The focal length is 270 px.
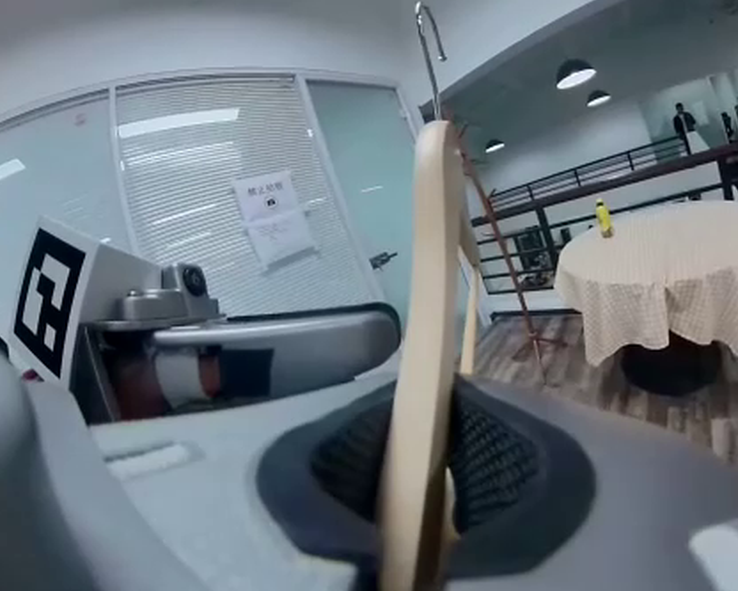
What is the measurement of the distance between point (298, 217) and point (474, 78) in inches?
74.05

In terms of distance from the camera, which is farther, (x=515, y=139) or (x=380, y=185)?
(x=515, y=139)

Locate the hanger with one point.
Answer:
(430,322)

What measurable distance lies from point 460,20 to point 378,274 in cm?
225.2

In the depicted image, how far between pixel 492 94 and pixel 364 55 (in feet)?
17.931

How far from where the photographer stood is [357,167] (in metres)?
1.785

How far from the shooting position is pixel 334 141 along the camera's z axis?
167.9 centimetres

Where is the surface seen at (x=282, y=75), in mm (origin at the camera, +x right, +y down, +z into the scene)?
(-648, -1382, 1411)

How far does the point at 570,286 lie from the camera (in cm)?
99.7

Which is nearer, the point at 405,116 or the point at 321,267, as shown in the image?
the point at 321,267

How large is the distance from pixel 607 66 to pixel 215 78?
24.975 feet

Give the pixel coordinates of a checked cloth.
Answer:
(673, 275)

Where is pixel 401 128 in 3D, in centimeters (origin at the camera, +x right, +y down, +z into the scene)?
(23.2, -142.1, 200.7)

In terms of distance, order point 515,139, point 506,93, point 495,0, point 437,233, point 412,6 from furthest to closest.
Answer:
point 515,139
point 506,93
point 412,6
point 495,0
point 437,233

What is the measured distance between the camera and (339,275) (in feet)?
5.532

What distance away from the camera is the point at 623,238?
911 mm

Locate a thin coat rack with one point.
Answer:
(510, 265)

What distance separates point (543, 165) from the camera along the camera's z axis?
20.041ft

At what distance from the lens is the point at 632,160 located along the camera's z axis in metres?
4.178

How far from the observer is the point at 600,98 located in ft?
11.024
